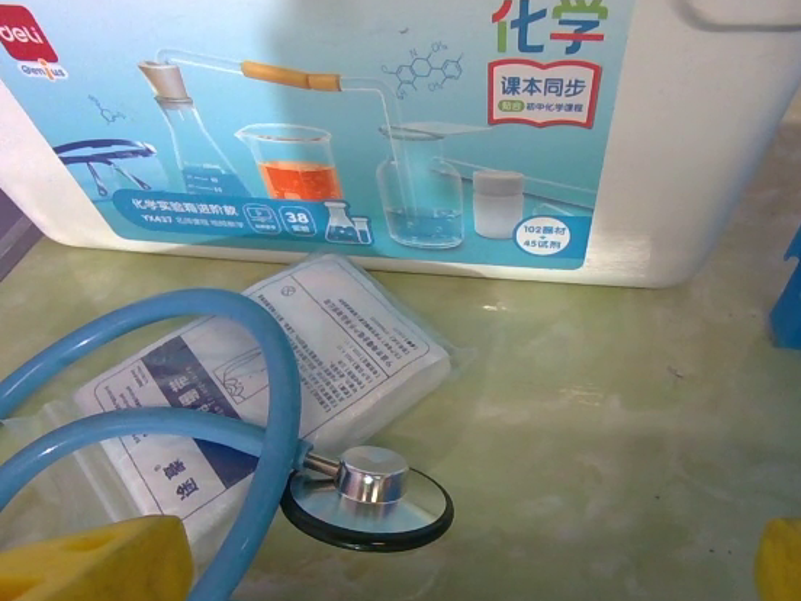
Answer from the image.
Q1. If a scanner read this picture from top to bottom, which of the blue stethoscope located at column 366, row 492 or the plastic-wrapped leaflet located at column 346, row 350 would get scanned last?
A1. the blue stethoscope

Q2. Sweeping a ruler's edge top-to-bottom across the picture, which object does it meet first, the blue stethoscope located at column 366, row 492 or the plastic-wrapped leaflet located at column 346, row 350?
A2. the plastic-wrapped leaflet

